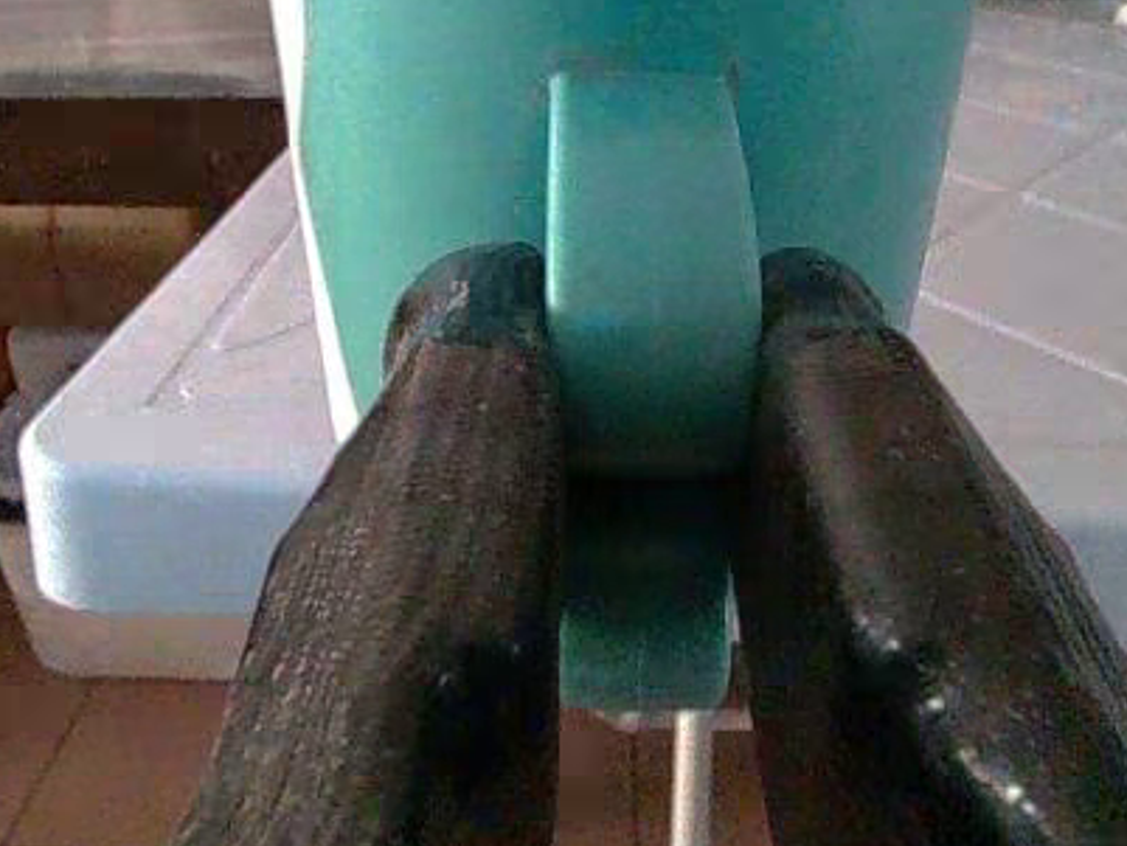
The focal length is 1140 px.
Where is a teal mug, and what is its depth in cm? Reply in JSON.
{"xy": [636, 40], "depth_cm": 9.4}
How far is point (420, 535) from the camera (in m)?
0.062
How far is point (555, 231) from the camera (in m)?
0.082
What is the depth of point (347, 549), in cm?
6.2
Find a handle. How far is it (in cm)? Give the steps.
Position in the image: (650, 198)
Endpoints: (549, 272), (757, 272)
Size in pixels = 757 - 549 = 208 px
Actual size ≈ 1.5 cm
Depth = focal length · actual size / size in pixels = 1140 · 1.5 / 208 = 8.2 cm
